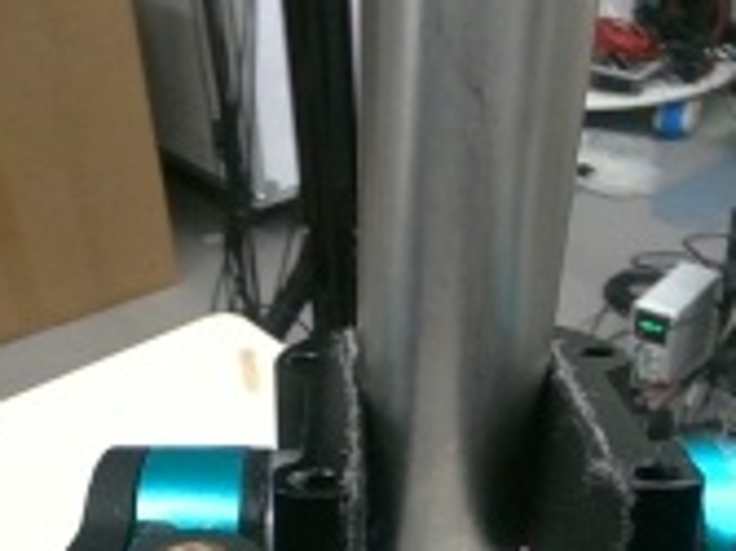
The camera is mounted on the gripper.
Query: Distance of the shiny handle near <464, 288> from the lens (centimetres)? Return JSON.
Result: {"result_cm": 8.4}
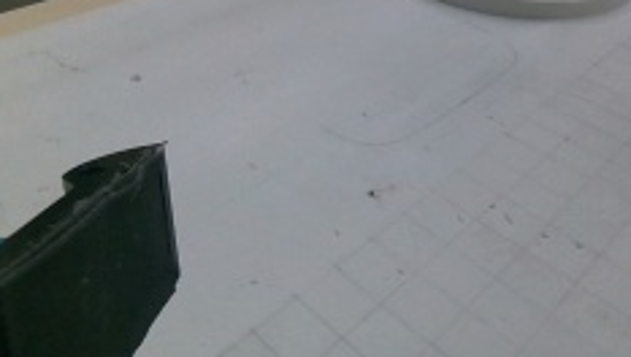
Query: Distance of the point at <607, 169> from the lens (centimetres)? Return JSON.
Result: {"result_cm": 26.4}
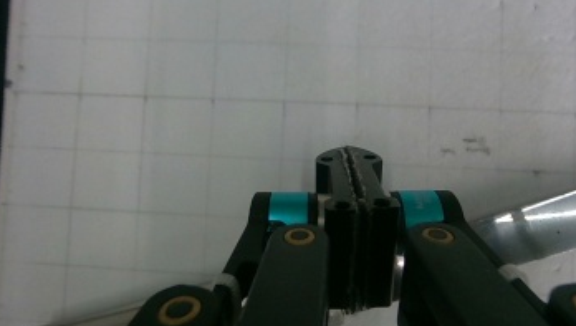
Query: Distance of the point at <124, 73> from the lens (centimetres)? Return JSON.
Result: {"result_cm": 12.8}
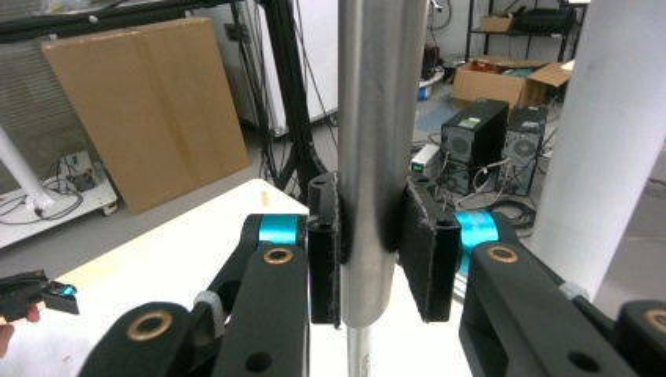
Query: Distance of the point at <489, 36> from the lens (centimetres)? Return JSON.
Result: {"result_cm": 286.9}
